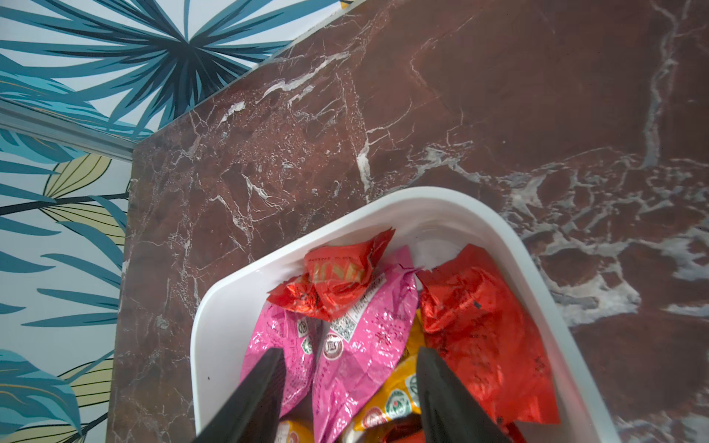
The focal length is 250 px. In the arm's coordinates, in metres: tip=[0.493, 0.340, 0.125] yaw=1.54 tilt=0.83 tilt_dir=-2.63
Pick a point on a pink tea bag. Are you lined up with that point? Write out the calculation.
Pink tea bag: pixel (365, 340)
Going straight down, the gripper lands at: (396, 333)
Gap right in the image ≈ -0.022 m
Gap up in the image ≈ -0.007 m
Image right, in the arm's axes = (cos(yaw), sin(yaw)) = (cos(1.54), sin(1.54)) = (0.031, 1.000)
Image up, in the arm's axes = (-sin(yaw), cos(yaw)) = (-1.000, 0.031)
Move = gap right × image right + gap up × image up = -0.022 × (0.031, 1.000) + (-0.007) × (-1.000, 0.031) = (0.006, -0.022) m
Target = tip + move = (0.493, 0.340) + (0.006, -0.022) = (0.499, 0.318) m
Length of the move = √(0.006² + (-0.022)²) = 0.023 m
Lined up (within 0.02 m)? 0.023 ≥ 0.02, so no
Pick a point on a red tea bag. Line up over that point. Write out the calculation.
Red tea bag: pixel (478, 326)
Going straight down, the gripper lands at: (396, 333)
Gap right in the image ≈ 0.042 m
Gap up in the image ≈ 0.005 m
Image right, in the arm's axes = (cos(yaw), sin(yaw)) = (cos(1.54), sin(1.54)) = (0.031, 1.000)
Image up, in the arm's axes = (-sin(yaw), cos(yaw)) = (-1.000, 0.031)
Move = gap right × image right + gap up × image up = 0.042 × (0.031, 1.000) + 0.005 × (-1.000, 0.031) = (-0.004, 0.042) m
Target = tip + move = (0.493, 0.340) + (-0.004, 0.042) = (0.489, 0.382) m
Length of the move = √((-0.004)² + 0.042²) = 0.042 m
Already lined up (within 0.02 m)? 0.042 ≥ 0.02, so no
